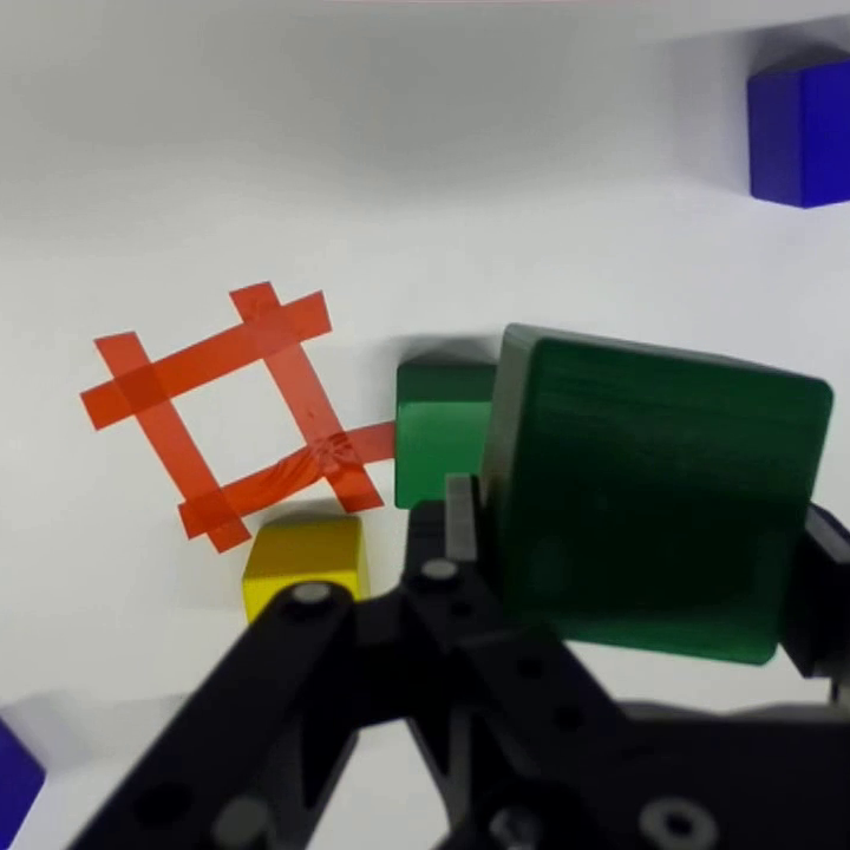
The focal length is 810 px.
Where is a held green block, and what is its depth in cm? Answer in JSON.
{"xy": [660, 496], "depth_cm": 13.6}
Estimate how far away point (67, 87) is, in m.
0.32
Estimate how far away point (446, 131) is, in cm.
33.1
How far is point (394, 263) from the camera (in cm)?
34.8
